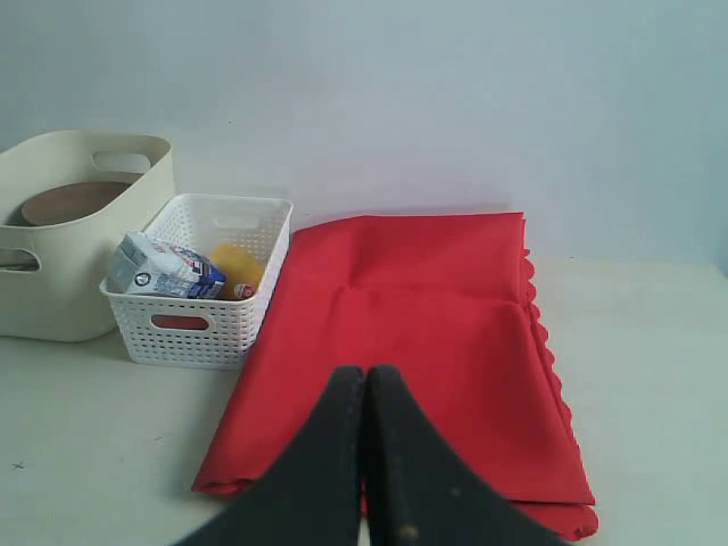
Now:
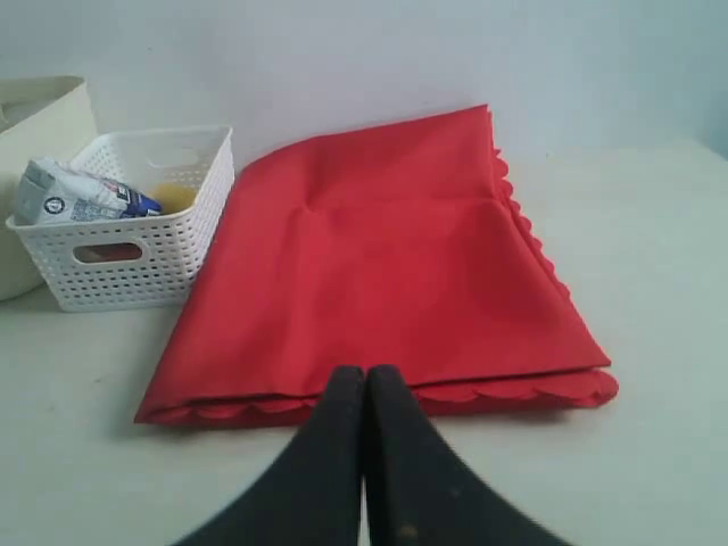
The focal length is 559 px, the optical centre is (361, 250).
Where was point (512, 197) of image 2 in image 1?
[534, 301]
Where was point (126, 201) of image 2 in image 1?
[199, 274]
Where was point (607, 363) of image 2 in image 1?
[592, 502]
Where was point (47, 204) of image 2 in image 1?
[137, 277]
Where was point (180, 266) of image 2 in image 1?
[237, 340]
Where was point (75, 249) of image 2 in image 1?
[153, 316]
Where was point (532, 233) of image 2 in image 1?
[547, 345]
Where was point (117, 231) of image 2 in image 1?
[191, 307]
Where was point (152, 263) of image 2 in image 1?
[215, 335]
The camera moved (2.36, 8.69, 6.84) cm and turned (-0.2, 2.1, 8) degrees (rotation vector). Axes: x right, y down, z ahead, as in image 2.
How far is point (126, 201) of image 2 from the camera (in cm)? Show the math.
Match in image 1: (199, 274)
Lens distortion: small
With the camera's turn undone = (199, 274) rotated by (0.2, -2.1, -8) degrees = (182, 296)
Shift in y = 296 - 201 = 95 px
Pixels from centre = 296 - 250 = 46 px
Depth = (focal length * move down - pixels from centre * move ahead) / shift = (559 * 8.69 - 46 * 6.84) / 95 = (4857.71 - 314.64) / 95 = 4543.07 / 95 = 47.8 cm
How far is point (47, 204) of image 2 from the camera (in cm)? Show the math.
Match in image 1: (137, 277)
Lens distortion: small
With the camera's turn undone = (137, 277) rotated by (0.2, -2.1, -8) degrees = (119, 308)
Shift in y = 308 - 204 = 104 px
Pixels from centre = 308 - 250 = 58 px
Depth = (focal length * move down - pixels from centre * move ahead) / shift = (559 * 8.69 - 58 * 6.84) / 104 = (4857.71 - 396.72) / 104 = 4460.99 / 104 = 42.9 cm
